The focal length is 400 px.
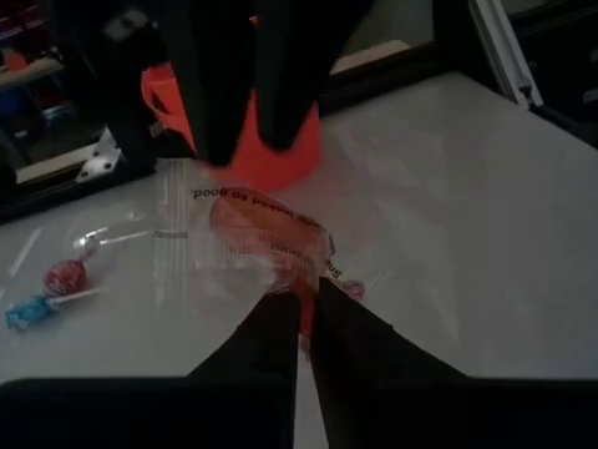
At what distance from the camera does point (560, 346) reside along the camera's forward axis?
0.191 meters

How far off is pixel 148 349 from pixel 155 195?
0.205 metres

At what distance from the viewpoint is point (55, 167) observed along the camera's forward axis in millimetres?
517

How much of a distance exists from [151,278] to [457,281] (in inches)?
8.64

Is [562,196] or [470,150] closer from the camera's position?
[562,196]

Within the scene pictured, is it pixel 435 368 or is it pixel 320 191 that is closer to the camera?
pixel 435 368

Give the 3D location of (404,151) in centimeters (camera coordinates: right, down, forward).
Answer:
(9.0, -6.2, 35.3)

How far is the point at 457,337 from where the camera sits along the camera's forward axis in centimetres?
20.7

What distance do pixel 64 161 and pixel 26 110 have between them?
328.6 cm

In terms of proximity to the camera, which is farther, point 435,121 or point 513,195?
point 435,121

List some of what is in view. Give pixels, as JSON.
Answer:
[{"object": "orange wrapped candy", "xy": [268, 233]}]

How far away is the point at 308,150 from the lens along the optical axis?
35.4 cm

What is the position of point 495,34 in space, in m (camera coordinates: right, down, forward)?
(0.178, -0.172, 0.377)

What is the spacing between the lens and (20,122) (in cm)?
303.0

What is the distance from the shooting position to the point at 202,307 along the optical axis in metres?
0.271

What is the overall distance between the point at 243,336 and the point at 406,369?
0.028 metres

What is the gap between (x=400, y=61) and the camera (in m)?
0.459

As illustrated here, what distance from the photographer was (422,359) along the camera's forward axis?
0.212 feet
